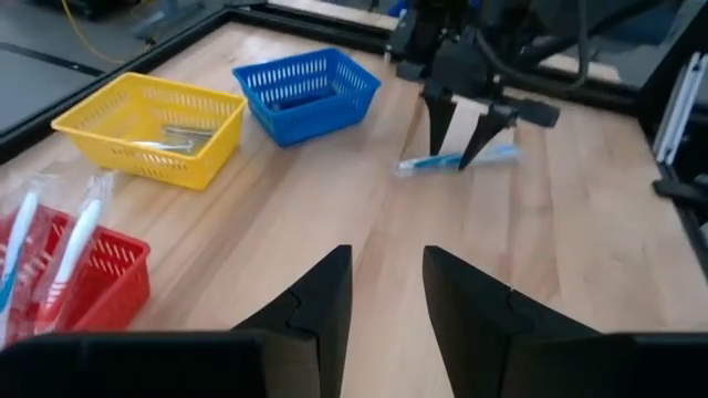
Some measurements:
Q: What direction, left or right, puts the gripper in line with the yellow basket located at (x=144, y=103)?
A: left
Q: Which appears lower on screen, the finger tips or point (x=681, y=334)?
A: point (x=681, y=334)
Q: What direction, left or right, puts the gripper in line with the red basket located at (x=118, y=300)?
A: left
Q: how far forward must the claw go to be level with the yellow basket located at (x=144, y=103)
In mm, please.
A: ~344mm
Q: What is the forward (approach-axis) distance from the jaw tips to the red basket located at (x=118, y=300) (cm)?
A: ~11.4cm
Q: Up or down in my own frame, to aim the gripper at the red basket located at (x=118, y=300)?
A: down
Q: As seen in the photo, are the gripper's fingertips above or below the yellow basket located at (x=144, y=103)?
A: below
